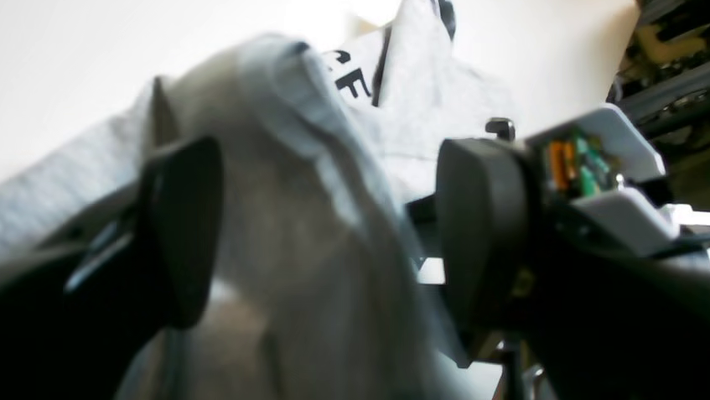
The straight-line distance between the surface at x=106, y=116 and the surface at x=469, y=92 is 242 mm.
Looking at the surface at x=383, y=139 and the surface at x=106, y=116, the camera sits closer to the surface at x=106, y=116.
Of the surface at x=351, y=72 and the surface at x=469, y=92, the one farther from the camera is the surface at x=469, y=92.
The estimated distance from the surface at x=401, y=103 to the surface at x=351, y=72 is 35 mm.
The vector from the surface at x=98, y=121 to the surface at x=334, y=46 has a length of 144 mm.
